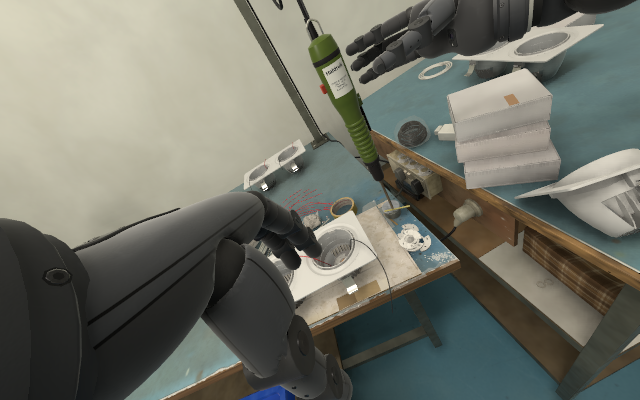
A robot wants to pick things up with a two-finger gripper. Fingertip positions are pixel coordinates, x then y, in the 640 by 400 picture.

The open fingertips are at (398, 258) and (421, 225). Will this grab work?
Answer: Yes

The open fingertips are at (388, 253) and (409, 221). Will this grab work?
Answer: No

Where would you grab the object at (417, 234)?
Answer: [[394, 246], [427, 235]]

